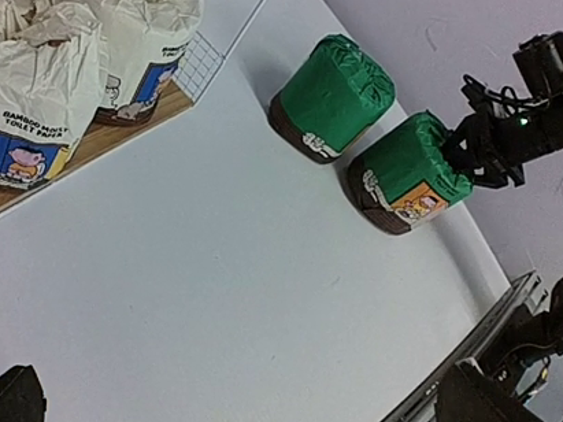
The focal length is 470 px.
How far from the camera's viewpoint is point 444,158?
0.521 m

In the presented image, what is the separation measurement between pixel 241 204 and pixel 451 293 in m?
0.328

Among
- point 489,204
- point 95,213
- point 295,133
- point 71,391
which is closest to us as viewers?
point 71,391

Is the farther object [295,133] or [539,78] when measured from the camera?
[295,133]

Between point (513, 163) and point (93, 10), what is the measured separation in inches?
18.08

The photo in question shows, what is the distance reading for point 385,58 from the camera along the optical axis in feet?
2.810

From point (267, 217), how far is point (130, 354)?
0.207 m

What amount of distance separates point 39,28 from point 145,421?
0.278m

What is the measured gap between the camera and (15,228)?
31.2 centimetres

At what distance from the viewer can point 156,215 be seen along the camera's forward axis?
1.300 ft

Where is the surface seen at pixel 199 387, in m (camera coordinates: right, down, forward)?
(-0.061, 0.137, 0.340)

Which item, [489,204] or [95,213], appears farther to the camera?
[489,204]

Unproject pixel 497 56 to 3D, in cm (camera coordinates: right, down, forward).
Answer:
(37.4, -25.2, 70.8)

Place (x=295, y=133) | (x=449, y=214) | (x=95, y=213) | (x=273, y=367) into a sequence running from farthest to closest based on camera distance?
(x=449, y=214)
(x=295, y=133)
(x=273, y=367)
(x=95, y=213)

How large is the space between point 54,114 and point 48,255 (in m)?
0.123

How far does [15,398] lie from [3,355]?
0.231 metres

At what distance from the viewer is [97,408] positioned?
0.937ft

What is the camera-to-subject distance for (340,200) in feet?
1.831

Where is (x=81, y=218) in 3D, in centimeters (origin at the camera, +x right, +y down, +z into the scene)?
(-15.9, 0.8, 35.0)

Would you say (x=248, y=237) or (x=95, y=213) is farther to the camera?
(x=248, y=237)

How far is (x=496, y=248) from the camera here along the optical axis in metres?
0.774

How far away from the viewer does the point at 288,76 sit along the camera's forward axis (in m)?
0.636

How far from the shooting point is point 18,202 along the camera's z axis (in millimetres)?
317
